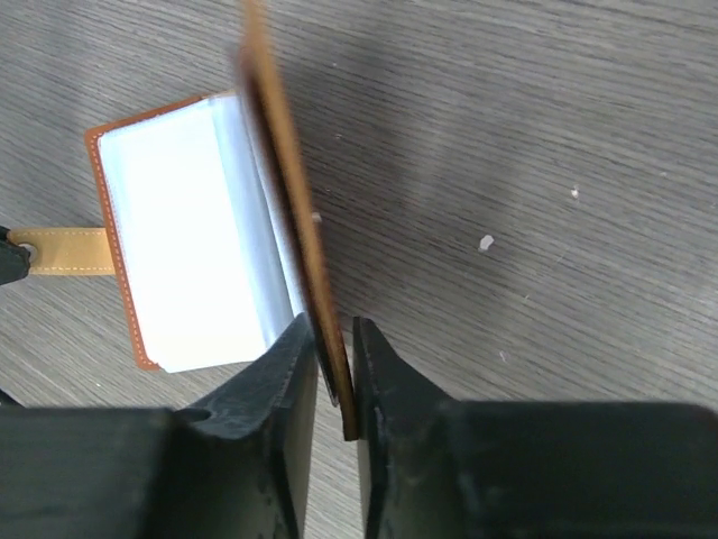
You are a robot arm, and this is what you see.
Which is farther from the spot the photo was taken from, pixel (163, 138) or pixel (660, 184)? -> pixel (163, 138)
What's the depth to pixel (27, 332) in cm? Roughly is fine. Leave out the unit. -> 26
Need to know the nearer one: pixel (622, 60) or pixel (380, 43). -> pixel (622, 60)
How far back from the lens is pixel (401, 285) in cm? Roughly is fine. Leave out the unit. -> 17
